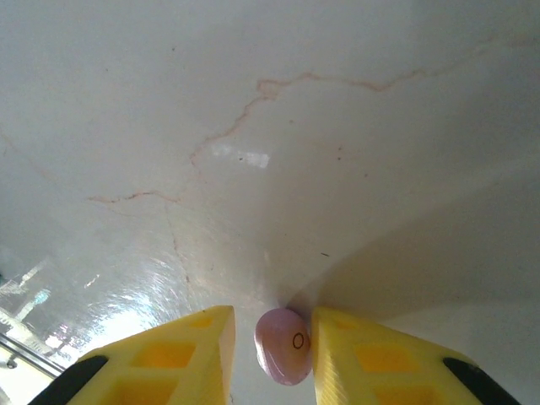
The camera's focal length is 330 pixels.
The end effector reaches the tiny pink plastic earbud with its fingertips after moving 0.3 centimeters to the right, 0.2 centimeters down and 0.8 centimeters back.
